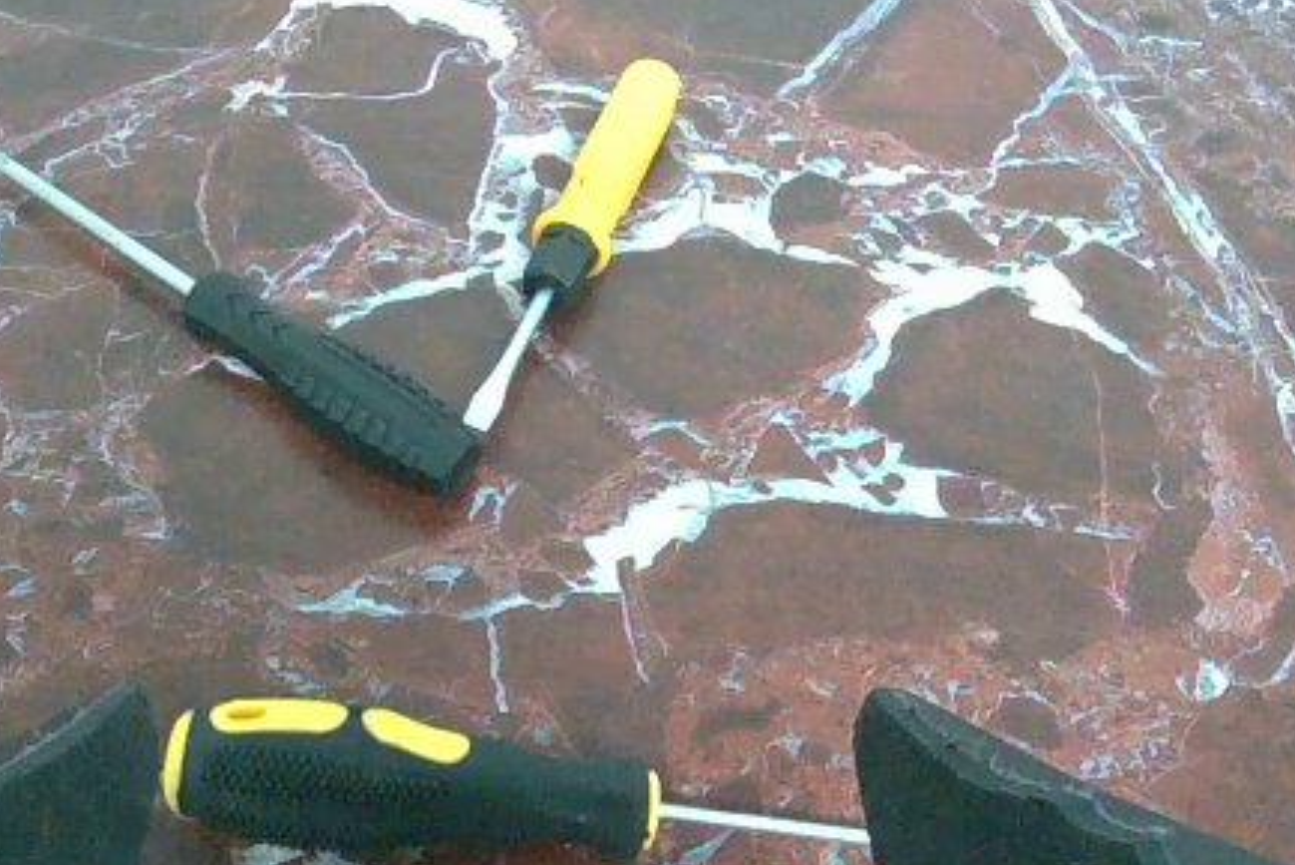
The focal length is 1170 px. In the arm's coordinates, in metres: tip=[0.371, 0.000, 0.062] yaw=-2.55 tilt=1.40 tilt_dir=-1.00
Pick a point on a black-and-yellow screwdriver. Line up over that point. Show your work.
Black-and-yellow screwdriver: pixel (309, 773)
Where the gripper would land: (442, 828)
Gap right in the image ≈ -0.022 m
Gap up in the image ≈ 0.007 m
Image right, in the arm's axes = (cos(yaw), sin(yaw)) = (cos(-2.55), sin(-2.55)) = (-0.830, -0.558)
Image up, in the arm's axes = (-sin(yaw), cos(yaw)) = (0.558, -0.830)
Move = gap right × image right + gap up × image up = -0.022 × (-0.830, -0.558) + 0.007 × (0.558, -0.830) = (0.022, 0.006) m
Goal = tip + move = (0.371, 0.000) + (0.022, 0.006) = (0.393, 0.006) m
Length of the move = √(0.022² + 0.006²) = 0.023 m
Lined up before the move (within 0.02 m)? 0.023 ≥ 0.02, so no
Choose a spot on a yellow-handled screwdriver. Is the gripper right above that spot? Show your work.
Yellow-handled screwdriver: pixel (629, 136)
Where the gripper would land: (442, 828)
Gap right in the image ≈ 0.042 m
Gap up in the image ≈ 0.177 m
Image right, in the arm's axes = (cos(yaw), sin(yaw)) = (cos(-2.55), sin(-2.55)) = (-0.830, -0.558)
Image up, in the arm's axes = (-sin(yaw), cos(yaw)) = (0.558, -0.830)
Move = gap right × image right + gap up × image up = 0.042 × (-0.830, -0.558) + 0.177 × (0.558, -0.830) = (0.064, -0.170) m
Goal = tip + move = (0.371, 0.000) + (0.064, -0.170) = (0.435, -0.170) m
Length of the move = √(0.064² + (-0.170)²) = 0.182 m
Lined up (within 0.02 m)? 0.182 ≥ 0.02, so no
